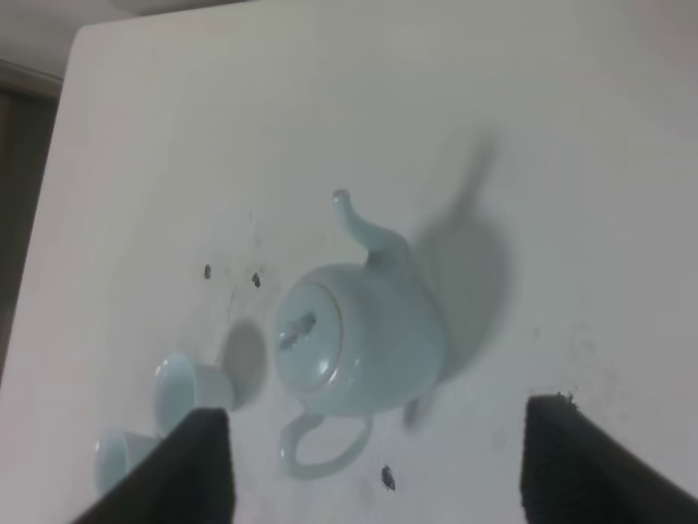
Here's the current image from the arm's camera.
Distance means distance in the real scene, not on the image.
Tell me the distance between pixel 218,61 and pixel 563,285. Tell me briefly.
The estimated distance from pixel 563,285 to pixel 218,61 is 36.3 cm.

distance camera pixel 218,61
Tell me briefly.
The photo places pixel 218,61 at a depth of 53.9 cm.

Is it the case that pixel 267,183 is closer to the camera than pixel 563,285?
nope

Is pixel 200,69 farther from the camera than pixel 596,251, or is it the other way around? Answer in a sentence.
Depth comparison of pixel 200,69 and pixel 596,251: the farther is pixel 200,69.

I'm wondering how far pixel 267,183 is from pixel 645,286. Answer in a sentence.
The segment joining pixel 645,286 and pixel 267,183 has a length of 27.5 cm.

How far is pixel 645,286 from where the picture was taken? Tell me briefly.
Along the camera's viewing axis, pixel 645,286 is 26.4 cm out.

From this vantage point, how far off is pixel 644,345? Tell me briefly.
The depth of pixel 644,345 is 26.1 cm.

